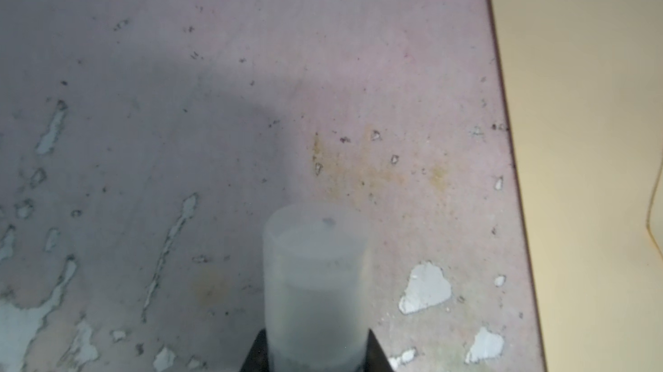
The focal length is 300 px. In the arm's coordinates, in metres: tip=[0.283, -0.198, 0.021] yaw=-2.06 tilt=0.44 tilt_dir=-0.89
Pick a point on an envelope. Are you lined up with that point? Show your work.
Envelope: at (613, 15)
Spot straight below the gripper: (310, 342)
Gap right in the image ≈ 0.123 m
Gap up in the image ≈ 0.104 m
Image right, in the arm's axes = (cos(yaw), sin(yaw)) = (cos(-2.06), sin(-2.06)) = (-0.470, -0.883)
Image up, in the arm's axes = (-sin(yaw), cos(yaw)) = (0.883, -0.470)
Move = gap right × image right + gap up × image up = 0.123 × (-0.470, -0.883) + 0.104 × (0.883, -0.470) = (0.034, -0.157) m
New position = tip + move = (0.283, -0.198) + (0.034, -0.157) = (0.317, -0.355) m
Length of the move = √(0.034² + (-0.157)²) = 0.161 m
Lined up (within 0.02 m)? 0.161 ≥ 0.02, so no
